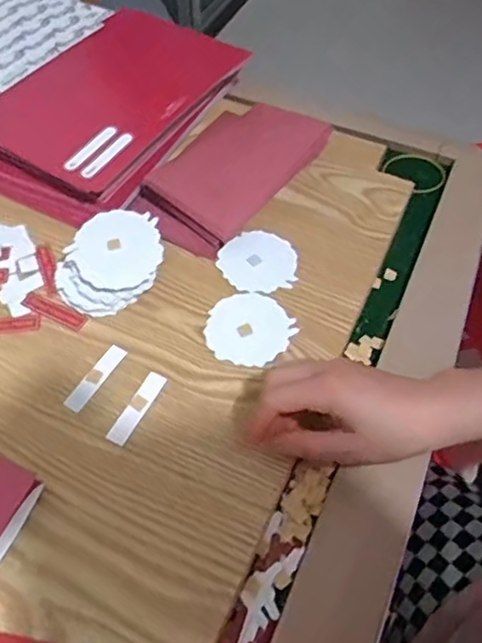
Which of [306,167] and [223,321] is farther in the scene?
[306,167]

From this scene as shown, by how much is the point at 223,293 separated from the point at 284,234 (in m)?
0.085

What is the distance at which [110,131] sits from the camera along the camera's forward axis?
1.822 ft

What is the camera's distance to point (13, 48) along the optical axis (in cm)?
63.7

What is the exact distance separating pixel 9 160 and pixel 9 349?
0.194m

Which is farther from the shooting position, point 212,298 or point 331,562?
point 331,562

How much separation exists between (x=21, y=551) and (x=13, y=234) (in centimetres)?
27.2

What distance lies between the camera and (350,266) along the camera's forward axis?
532mm

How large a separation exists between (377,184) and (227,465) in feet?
1.000

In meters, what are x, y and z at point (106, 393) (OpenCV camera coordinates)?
(-0.099, 0.052, 0.467)

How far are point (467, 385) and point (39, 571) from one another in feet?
0.946

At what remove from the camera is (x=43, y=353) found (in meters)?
0.489

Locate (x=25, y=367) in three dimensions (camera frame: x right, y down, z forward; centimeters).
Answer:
(-16.4, 3.4, 48.2)

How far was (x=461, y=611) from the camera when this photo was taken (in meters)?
0.533

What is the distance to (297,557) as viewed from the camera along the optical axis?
410mm

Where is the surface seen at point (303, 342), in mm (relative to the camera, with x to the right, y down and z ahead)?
(50, 15, 487)

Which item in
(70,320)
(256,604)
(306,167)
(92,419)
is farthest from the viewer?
(306,167)

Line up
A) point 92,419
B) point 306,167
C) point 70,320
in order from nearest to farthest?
point 92,419
point 70,320
point 306,167

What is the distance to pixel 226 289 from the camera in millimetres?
515

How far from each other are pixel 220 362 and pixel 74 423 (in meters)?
0.114

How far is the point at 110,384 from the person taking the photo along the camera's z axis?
471 mm

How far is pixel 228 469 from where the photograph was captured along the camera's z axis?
43.2cm

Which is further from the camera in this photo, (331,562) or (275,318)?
(331,562)
